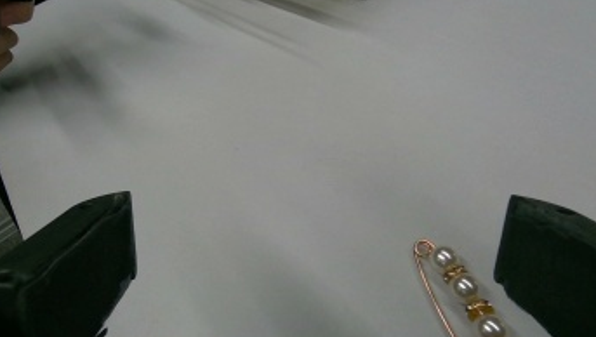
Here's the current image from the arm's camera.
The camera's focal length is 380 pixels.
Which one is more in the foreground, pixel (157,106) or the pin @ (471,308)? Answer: The pin @ (471,308)
